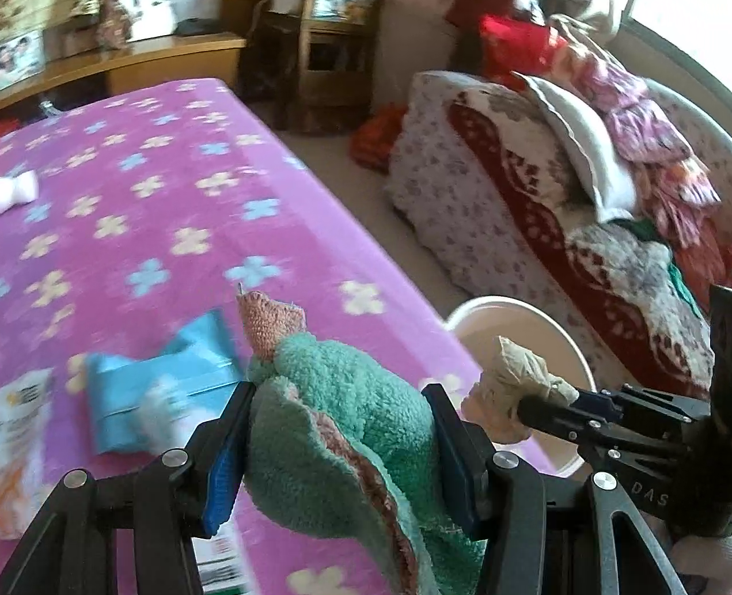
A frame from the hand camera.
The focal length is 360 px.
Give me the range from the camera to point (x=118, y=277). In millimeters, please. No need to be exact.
Roughly 254 millimetres.

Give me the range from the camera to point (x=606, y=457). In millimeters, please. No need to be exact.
Roughly 122 millimetres.

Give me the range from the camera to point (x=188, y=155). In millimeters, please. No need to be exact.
Roughly 391 millimetres.

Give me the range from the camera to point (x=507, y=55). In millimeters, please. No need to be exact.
Roughly 785 millimetres.

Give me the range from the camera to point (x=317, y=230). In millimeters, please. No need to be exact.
Roughly 349 millimetres.

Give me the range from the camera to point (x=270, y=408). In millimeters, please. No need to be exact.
Roughly 91 millimetres.

